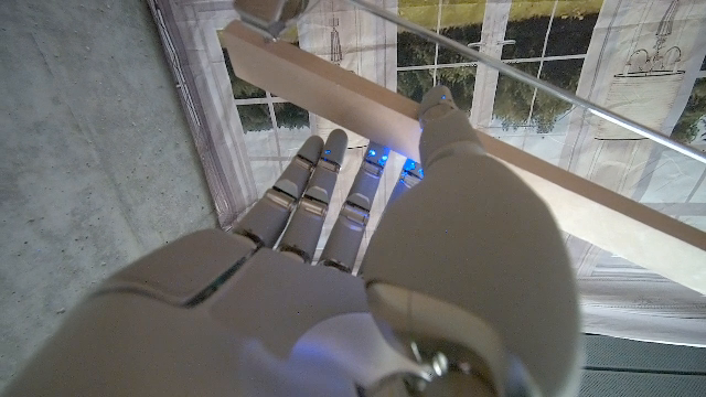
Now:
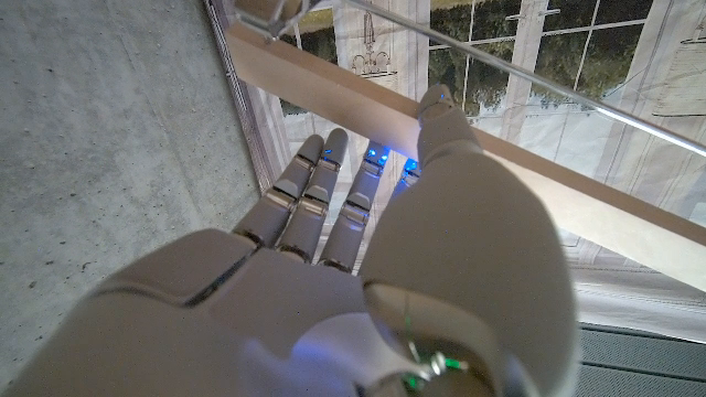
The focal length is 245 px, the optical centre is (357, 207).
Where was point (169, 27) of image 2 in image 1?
[103, 29]
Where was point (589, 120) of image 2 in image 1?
[544, 142]
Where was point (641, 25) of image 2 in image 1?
[582, 60]
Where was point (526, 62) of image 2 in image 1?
[488, 87]
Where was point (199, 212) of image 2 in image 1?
[139, 242]
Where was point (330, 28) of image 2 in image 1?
[295, 43]
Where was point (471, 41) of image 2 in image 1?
[437, 64]
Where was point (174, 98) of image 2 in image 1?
[108, 110]
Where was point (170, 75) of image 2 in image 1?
[103, 84]
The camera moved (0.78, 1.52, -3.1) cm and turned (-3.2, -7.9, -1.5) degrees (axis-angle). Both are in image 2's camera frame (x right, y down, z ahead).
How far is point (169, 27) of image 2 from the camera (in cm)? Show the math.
Same point in image 1: (103, 29)
Lens distortion: small, but non-square pixels can throw off triangulation
Estimated depth: about 51.0 cm
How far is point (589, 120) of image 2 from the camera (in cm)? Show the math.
Same point in image 1: (544, 142)
Lens distortion: small, but non-square pixels can throw off triangulation
Estimated depth: about 47.8 cm
